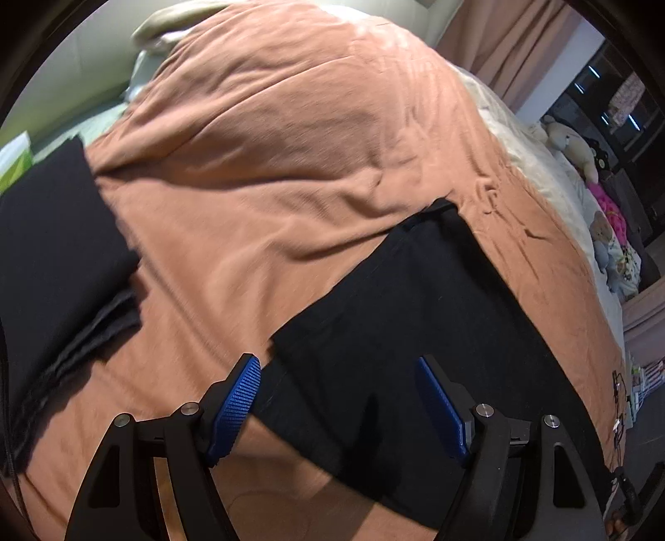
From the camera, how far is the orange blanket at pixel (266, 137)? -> ~17.7 cm
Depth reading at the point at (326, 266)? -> ~21.2 cm
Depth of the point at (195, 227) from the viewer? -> ~17.9 cm
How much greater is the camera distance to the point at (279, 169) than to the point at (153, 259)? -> ~5.2 cm
